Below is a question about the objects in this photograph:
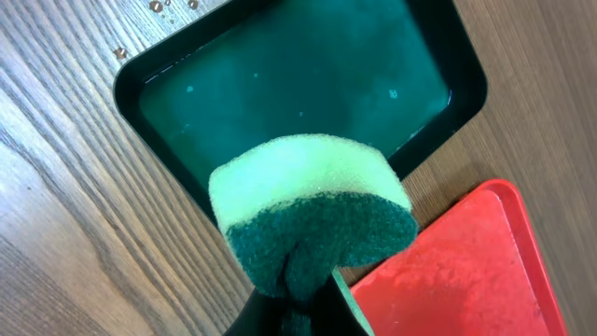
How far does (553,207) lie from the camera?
0.391 meters

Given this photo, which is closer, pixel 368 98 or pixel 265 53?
pixel 265 53

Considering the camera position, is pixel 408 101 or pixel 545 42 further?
pixel 545 42

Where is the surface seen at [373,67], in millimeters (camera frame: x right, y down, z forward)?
(69, -94, 281)

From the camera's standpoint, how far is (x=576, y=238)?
412 mm

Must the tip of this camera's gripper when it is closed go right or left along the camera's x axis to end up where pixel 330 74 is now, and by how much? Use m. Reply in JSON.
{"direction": "right", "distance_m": 0.029}

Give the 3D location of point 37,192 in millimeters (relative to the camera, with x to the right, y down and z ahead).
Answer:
(-180, 16, 206)

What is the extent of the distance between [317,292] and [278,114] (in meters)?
0.199

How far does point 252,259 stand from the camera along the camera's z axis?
67mm

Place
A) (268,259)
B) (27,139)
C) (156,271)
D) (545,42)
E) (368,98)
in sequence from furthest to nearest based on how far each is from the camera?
1. (545,42)
2. (368,98)
3. (156,271)
4. (27,139)
5. (268,259)

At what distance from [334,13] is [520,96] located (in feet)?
0.822

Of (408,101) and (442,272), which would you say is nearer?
(408,101)

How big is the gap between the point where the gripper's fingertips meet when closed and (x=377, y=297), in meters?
0.246

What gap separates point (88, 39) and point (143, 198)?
11.7 centimetres

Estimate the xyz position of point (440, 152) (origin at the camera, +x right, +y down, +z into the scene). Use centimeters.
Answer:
(15.0, -1.8, 32.0)

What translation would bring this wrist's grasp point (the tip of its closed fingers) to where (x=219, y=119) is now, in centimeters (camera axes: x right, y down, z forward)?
(-6.2, -7.3, 14.5)

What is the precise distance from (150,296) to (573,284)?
53.6 cm

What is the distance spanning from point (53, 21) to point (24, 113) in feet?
0.212

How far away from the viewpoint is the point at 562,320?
1.287ft

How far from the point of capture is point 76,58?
0.206 m

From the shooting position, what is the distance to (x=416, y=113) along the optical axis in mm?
300

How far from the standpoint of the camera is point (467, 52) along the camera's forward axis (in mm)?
272

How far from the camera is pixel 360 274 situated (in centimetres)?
29.9

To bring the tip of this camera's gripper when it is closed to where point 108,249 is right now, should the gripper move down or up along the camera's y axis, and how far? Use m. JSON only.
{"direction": "down", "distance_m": 0.026}

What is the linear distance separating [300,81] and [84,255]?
214mm

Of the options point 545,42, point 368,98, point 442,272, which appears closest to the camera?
point 368,98

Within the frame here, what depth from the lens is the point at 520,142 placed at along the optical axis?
360 millimetres
